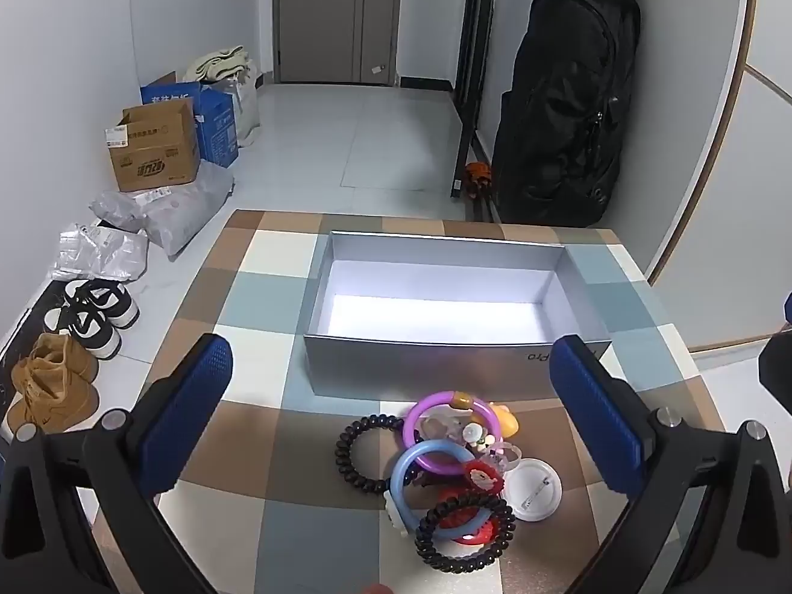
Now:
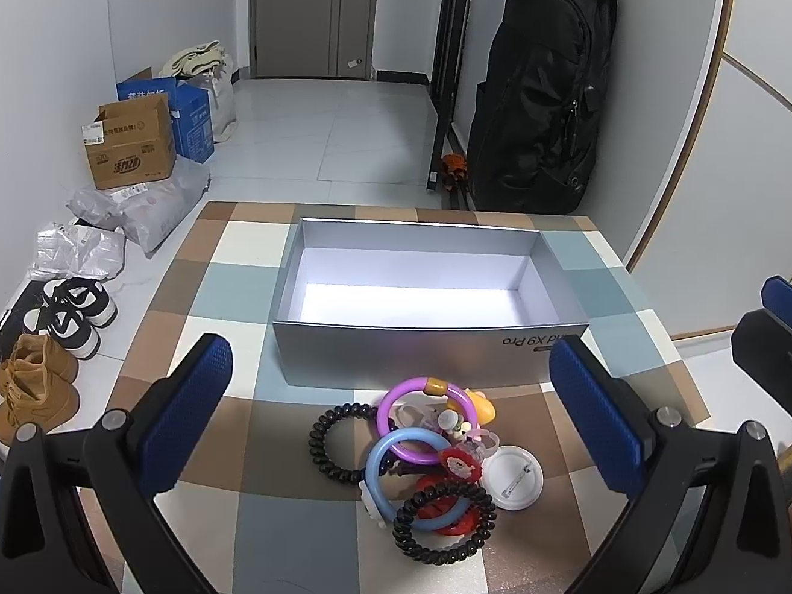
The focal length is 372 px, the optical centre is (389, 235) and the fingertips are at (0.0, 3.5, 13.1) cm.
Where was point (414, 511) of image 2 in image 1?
[436, 521]
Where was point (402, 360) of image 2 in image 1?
[429, 374]
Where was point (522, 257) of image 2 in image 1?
[547, 271]
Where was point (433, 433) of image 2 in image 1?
[457, 446]
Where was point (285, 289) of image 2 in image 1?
[316, 301]
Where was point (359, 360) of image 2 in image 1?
[386, 373]
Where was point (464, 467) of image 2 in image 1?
[487, 479]
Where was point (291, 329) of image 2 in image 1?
[320, 342]
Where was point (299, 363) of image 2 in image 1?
[327, 374]
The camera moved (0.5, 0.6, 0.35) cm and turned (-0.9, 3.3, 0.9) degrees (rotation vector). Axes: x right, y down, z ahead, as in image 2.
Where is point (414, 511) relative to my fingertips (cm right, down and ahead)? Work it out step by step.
In image 1: (436, 521)
Lens distortion: too large to triangulate
Estimated depth ~ 14.2 cm
Right of the camera ~ 1.2 cm
Down from the camera ~ 13.3 cm
Offset = (right, down, depth) - fingertips = (1.2, 13.3, 14.2) - (0.0, 3.5, 13.1) = (1.2, 9.8, 1.1) cm
Would closing now pinch that exact spot? no
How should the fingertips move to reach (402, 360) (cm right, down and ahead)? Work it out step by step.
In image 1: (429, 374)
Lens distortion: small
Corrected for the turn = (429, 374) rotated by (0.9, -3.3, -0.9) degrees = (409, 366)
Parallax in x = 409 - 402 = 7 px, too small to triangulate
Estimated depth ~ 20.3 cm
Right of the camera ~ 0.8 cm
Down from the camera ~ 7.1 cm
Offset = (right, down, depth) - fingertips = (0.8, 7.1, 20.3) - (0.0, 3.5, 13.1) = (0.8, 3.6, 7.2) cm
Would closing now pinch that exact spot? no
